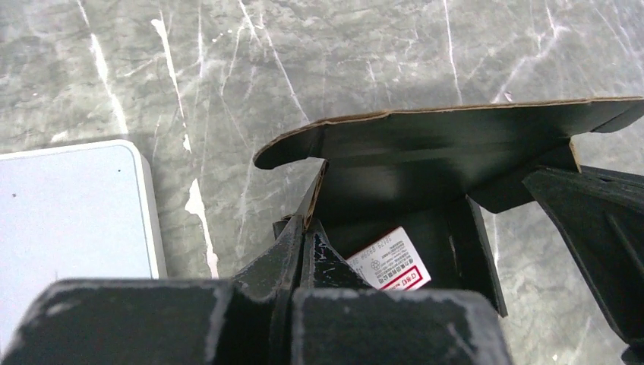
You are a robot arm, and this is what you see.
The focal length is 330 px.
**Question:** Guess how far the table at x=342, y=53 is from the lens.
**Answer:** Approximately 24.6 cm.

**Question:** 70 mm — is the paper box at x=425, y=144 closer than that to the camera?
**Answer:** No.

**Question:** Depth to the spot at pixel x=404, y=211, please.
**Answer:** Approximately 21.6 cm.

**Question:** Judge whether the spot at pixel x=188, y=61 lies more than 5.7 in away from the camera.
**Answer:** Yes.

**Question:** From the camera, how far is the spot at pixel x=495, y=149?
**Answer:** Approximately 13.8 cm.

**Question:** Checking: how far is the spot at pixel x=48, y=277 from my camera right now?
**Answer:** Approximately 15.2 cm.

